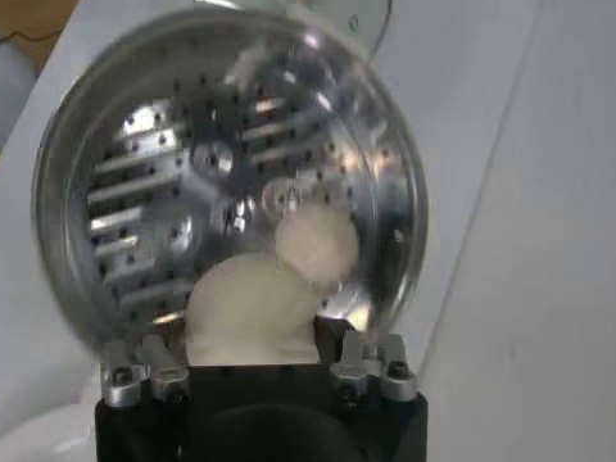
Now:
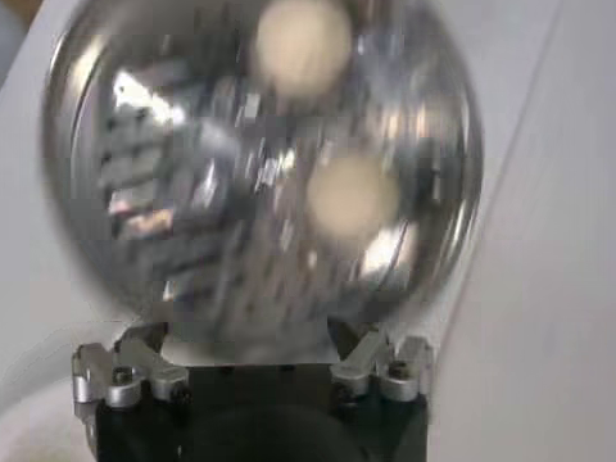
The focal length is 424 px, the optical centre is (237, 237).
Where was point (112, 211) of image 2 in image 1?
[99, 252]
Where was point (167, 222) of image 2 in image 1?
[150, 263]
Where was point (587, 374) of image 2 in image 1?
[562, 404]
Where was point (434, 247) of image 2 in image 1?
[387, 286]
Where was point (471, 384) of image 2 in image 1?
[448, 413]
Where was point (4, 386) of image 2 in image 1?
[2, 413]
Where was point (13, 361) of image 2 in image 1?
[11, 388]
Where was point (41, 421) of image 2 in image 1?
[35, 446]
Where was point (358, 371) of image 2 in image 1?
on the gripper
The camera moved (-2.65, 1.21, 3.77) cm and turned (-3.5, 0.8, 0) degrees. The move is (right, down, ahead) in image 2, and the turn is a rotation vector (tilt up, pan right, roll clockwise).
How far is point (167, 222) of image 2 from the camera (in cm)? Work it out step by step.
Same point in image 1: (150, 263)
Lens distortion: small
With the camera's turn undone = (150, 263) rotated by (3.5, -0.8, 0) degrees = (144, 237)
Parallax in x = 144 - 167 = -23 px
Pixels from centre = 144 - 237 = -93 px
Depth = (focal length * move right - pixels from centre * move ahead) / parallax = (424 * (-2.65) - (-93) * 3.77) / (-23) = (-1123.6 - (-350.61)) / (-23) = -772.99 / (-23) = 33.6 cm
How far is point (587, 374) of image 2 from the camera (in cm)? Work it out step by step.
Same point in image 1: (562, 404)
Lens distortion: small
With the camera's turn undone = (562, 404) rotated by (3.5, -0.8, 0) degrees = (546, 373)
Parallax in x = 546 - 587 = -41 px
Pixels from centre = 546 - 237 = 309 px
Depth = (focal length * move right - pixels from centre * move ahead) / parallax = (424 * (-2.65) - 309 * 3.77) / (-41) = (-1123.6 - 1164.93) / (-41) = -2288.53 / (-41) = 55.8 cm
